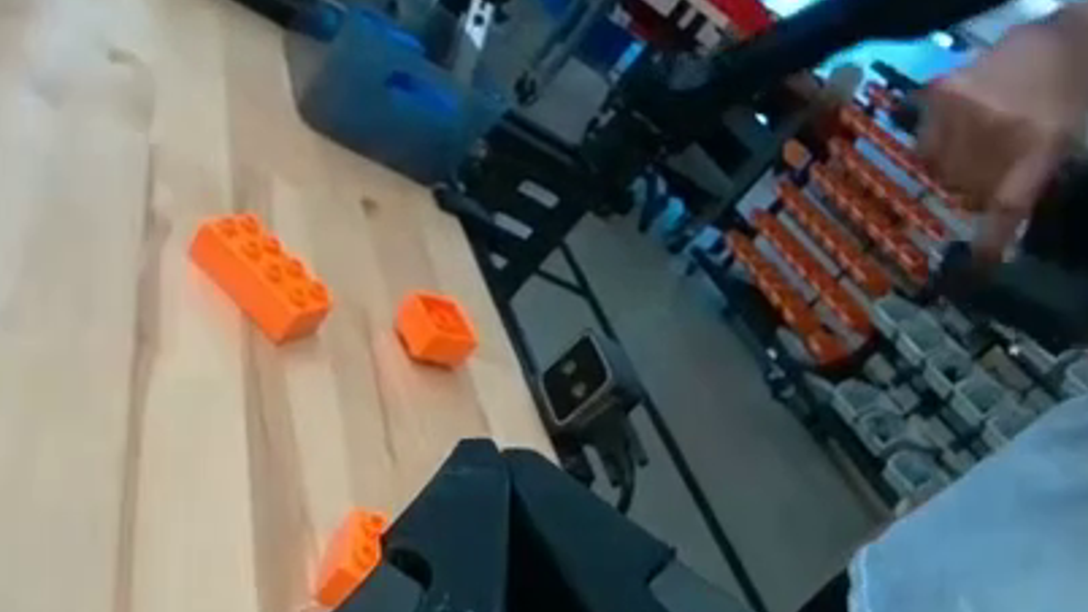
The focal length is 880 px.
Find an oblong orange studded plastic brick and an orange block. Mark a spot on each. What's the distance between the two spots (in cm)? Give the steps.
Oblong orange studded plastic brick: at (350, 553), depth: about 31.0 cm
Orange block: at (261, 274), depth: about 40.5 cm
Offset in the image plane: about 11.7 cm
Depth offset = 40.5 - 31.0 = 9.5 cm
Straight-line distance = sqrt(offset in the image plane^2 + depth offset^2) = sqrt(11.7^2 + 9.5^2) = 15.1 cm
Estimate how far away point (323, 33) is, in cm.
63.7
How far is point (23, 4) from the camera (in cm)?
50.8
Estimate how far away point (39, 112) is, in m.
0.43
